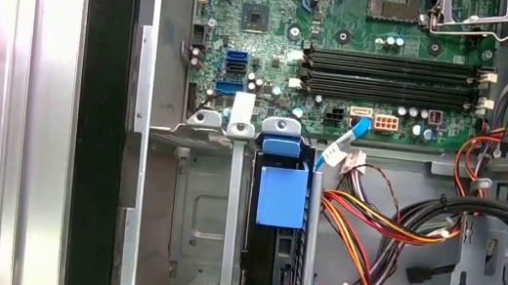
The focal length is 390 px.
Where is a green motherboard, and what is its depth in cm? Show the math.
Position in the image: (271, 10)
Edge pixels: (190, 48), (494, 48)
Span in the image = 494 - 190 = 304 px
Physical span ≈ 24.7 cm
Depth = focal length × physical span / span in the image = 390 × 24.7 / 304 = 31.7 cm
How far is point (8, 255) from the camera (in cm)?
33.2
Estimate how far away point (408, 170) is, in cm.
32.9
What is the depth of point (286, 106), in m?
0.313
